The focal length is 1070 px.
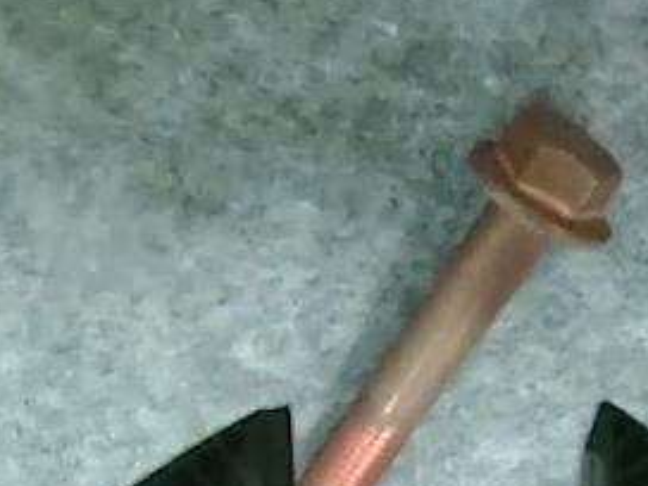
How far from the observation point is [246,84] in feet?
0.481

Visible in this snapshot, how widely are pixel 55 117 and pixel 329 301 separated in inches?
1.83

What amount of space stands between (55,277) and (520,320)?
6.9cm

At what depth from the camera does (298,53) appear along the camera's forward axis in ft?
0.473

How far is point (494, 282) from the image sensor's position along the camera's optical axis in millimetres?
148

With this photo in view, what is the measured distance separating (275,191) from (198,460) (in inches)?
1.79

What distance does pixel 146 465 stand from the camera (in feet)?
0.562

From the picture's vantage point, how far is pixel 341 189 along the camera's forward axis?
0.150 metres

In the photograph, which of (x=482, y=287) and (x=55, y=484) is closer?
(x=482, y=287)

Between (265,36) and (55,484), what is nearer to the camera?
(265,36)

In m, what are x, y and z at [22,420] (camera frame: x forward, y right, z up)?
(0.171, -0.047, -0.028)

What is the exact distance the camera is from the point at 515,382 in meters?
0.157

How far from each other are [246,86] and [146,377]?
0.049 metres

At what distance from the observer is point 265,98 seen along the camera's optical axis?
0.482 ft

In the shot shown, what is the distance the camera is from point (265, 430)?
0.124 m

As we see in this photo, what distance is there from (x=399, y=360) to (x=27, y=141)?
0.061 m

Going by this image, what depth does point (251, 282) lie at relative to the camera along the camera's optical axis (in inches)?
6.18

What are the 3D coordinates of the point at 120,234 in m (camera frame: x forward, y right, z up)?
(0.157, -0.030, 0.001)

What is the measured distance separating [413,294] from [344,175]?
0.066 ft

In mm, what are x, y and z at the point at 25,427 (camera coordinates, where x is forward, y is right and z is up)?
(172, -47, -29)
